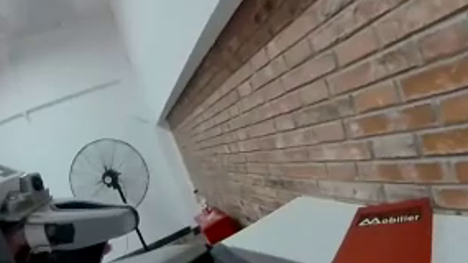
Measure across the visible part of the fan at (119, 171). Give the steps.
Physical span ≈ 79.9 cm
Edges: (71, 165), (149, 176)
Span in pixels = √((149 − 71)² + (176 − 165)²) = 79 px
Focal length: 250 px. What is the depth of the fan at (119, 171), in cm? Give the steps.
Depth = focal length × physical span / span in pixels = 250 × 79.9 / 79 = 252.8 cm
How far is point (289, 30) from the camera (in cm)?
65.8
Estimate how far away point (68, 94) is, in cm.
278.0
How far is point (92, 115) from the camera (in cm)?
283.8
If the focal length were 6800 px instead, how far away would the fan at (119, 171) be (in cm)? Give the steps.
Depth = focal length × physical span / span in pixels = 6800 × 79.9 / 79 = 6877.5 cm
